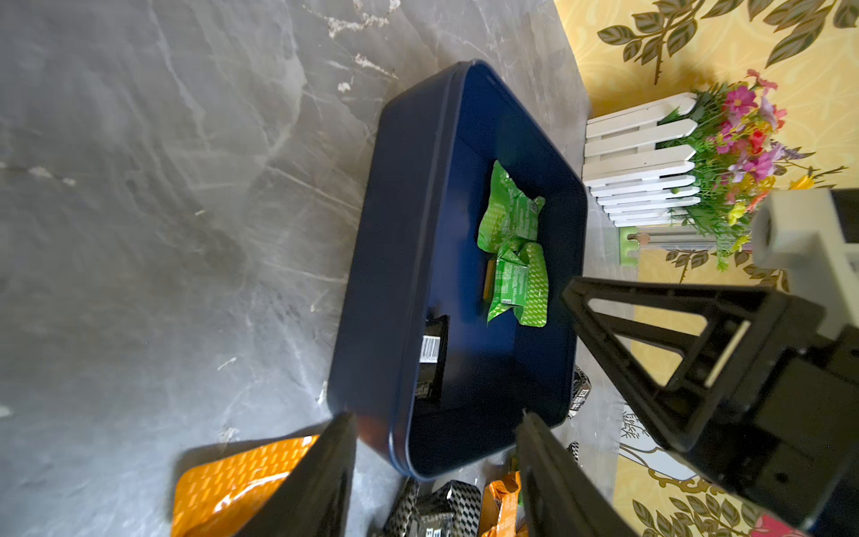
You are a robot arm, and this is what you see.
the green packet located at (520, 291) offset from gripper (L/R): Right: 7.8 cm.
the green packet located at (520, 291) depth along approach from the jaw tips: 15.9 cm.
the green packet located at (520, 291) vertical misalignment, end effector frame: Down: 5.3 cm.
